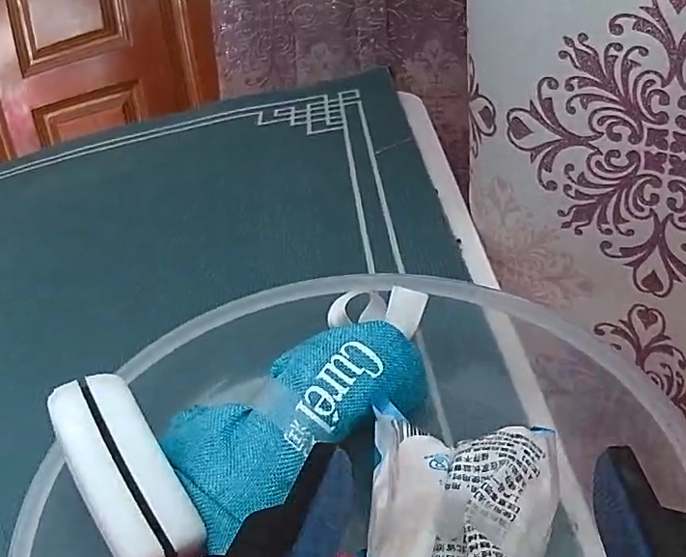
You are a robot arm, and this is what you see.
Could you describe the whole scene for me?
A clear, round-rimmed container sits on a dark green surface decorated with pale lines, and in it are a teal woven item with white lettering, a white rounded item with a black stripe and a plastic packet covered in small print. Behind the table are a reddish-brown panelled wooden door and patterned purple and pale wall coverings. Dark gripper tips reach in from the bottom edge.
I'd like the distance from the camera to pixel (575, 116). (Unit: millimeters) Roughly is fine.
230
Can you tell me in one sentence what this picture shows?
A clear round container on a dark green tabletop holds a teal fabric item, a white item with a black stripe and a printed plastic packet, with the dark tips of a gripper at the bottom.
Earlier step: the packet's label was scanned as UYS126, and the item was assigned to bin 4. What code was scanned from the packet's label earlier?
The code scanned from the label was UYS126.
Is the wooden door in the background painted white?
No, it's reddish-brown.
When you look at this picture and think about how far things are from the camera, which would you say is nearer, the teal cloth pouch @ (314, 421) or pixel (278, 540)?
pixel (278, 540)
